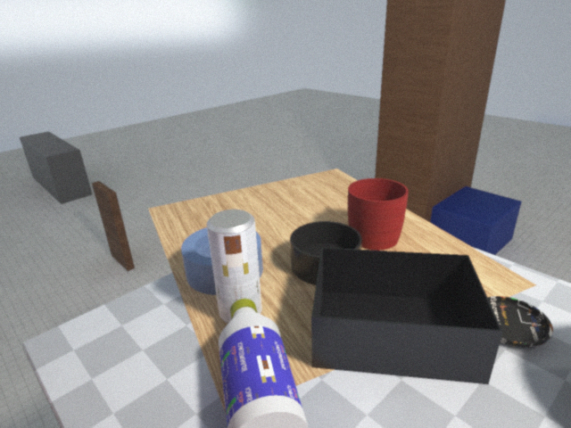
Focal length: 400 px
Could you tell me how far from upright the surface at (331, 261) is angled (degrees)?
0°
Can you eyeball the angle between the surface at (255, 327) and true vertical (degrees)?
79°
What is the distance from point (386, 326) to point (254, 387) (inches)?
5.4 in
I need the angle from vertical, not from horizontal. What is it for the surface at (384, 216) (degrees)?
1°
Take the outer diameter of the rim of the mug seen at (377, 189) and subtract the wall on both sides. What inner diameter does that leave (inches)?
3.3 in
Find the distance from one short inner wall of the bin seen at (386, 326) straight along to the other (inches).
6.7 in
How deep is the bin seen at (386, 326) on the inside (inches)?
2.6 in
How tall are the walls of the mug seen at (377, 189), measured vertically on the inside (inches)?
3.3 in
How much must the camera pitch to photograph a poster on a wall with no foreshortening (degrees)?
27°
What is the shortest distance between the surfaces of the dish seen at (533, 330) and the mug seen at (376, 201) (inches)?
6.2 in
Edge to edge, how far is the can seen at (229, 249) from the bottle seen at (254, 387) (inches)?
0.2 in
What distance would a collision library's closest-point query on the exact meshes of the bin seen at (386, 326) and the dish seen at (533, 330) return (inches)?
0.3 in
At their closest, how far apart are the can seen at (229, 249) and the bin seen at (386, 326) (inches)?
2.8 in
